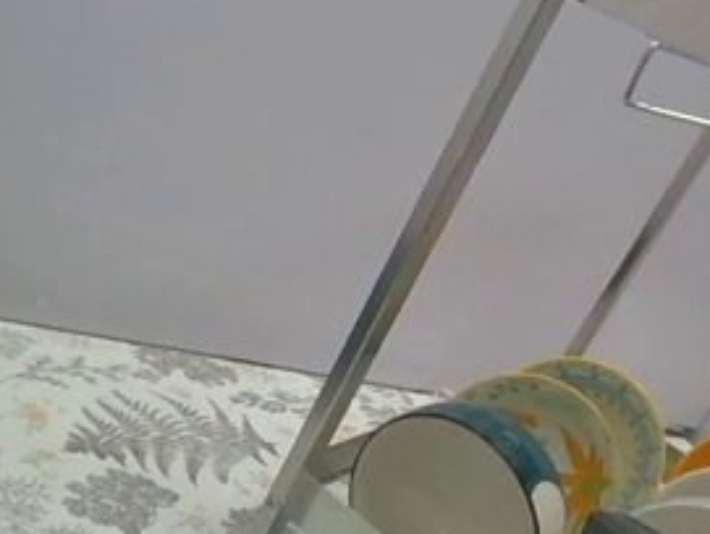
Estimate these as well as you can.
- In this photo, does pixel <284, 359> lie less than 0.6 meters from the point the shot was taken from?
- no
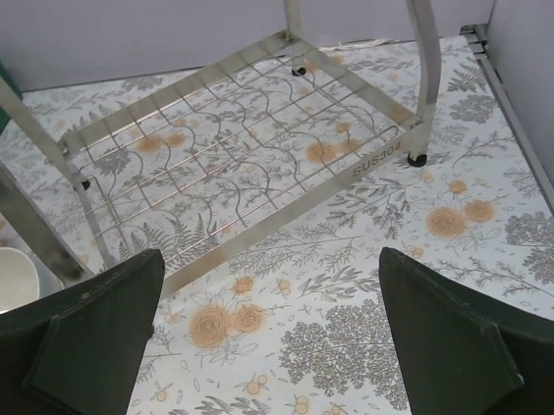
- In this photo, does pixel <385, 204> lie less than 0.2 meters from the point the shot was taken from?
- no
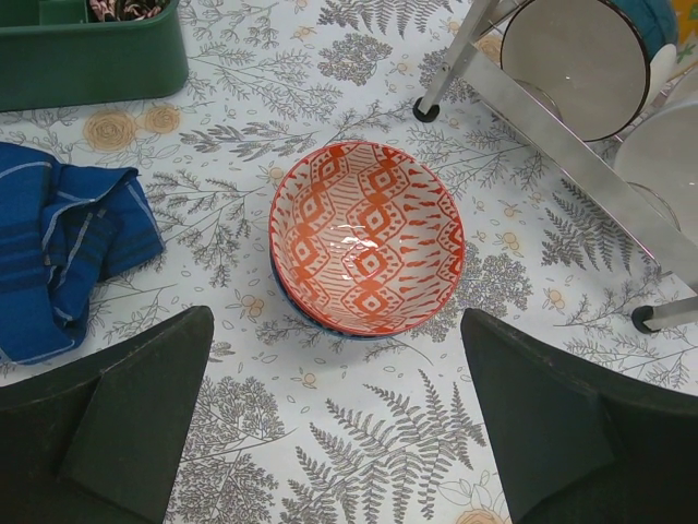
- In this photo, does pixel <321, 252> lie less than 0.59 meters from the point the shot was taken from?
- yes
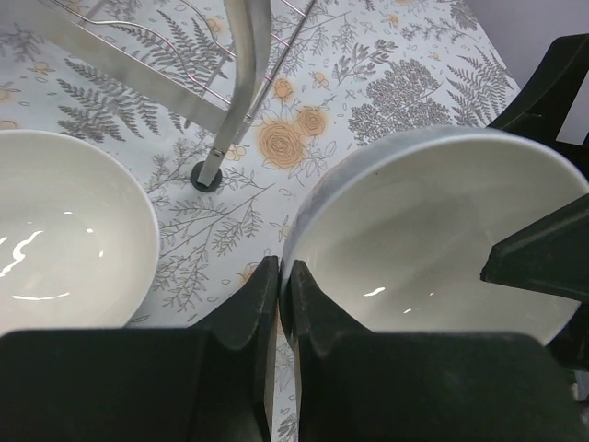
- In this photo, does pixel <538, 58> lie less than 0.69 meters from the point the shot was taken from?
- yes
